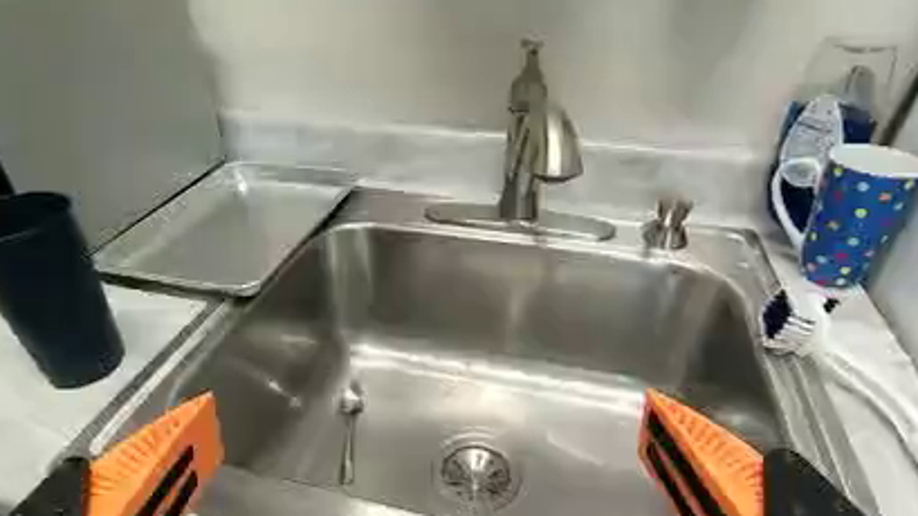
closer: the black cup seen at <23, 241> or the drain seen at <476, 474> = The black cup
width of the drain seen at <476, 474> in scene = 102 mm
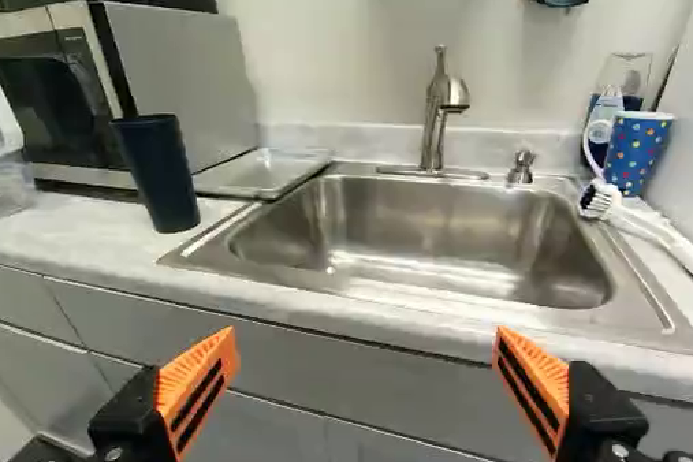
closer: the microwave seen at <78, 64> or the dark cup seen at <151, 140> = The dark cup
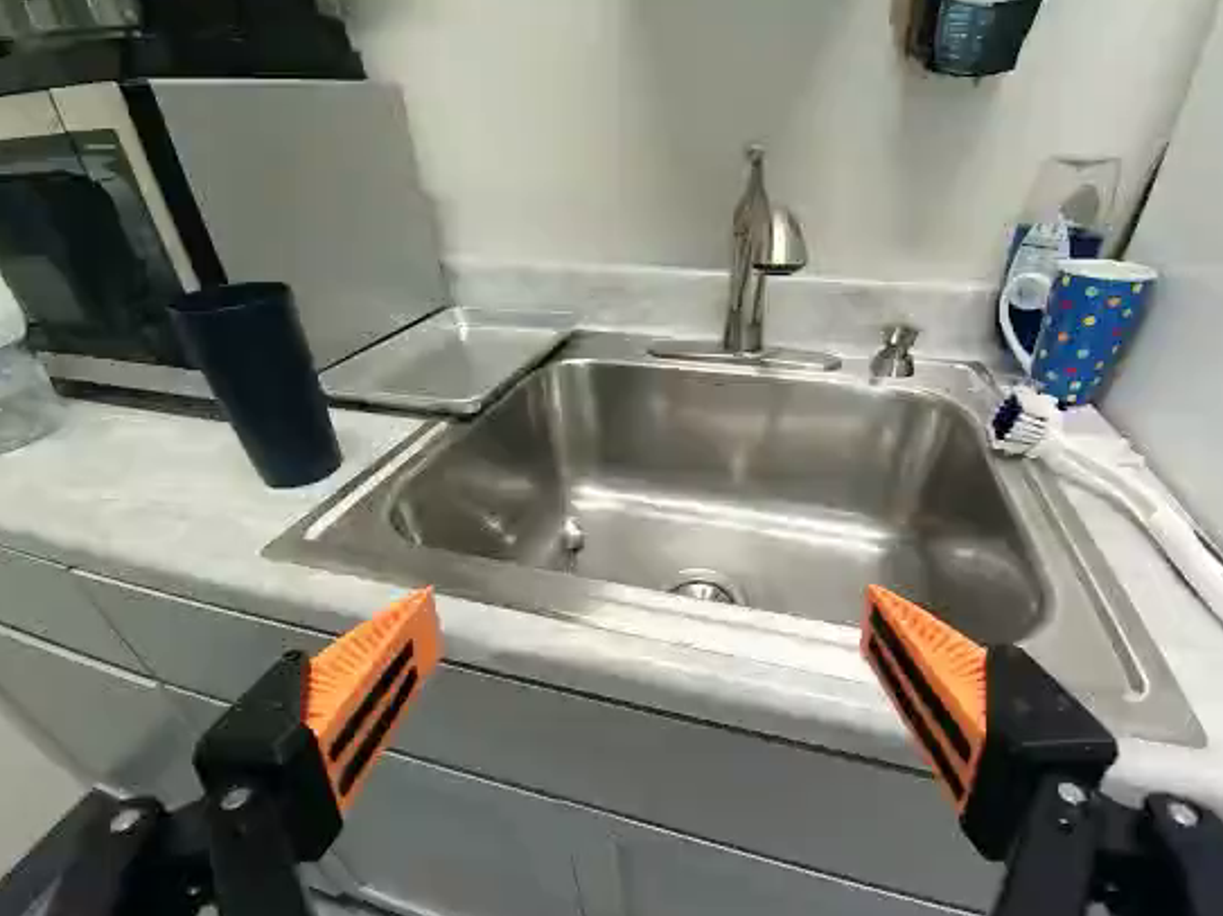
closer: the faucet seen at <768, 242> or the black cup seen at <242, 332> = The black cup
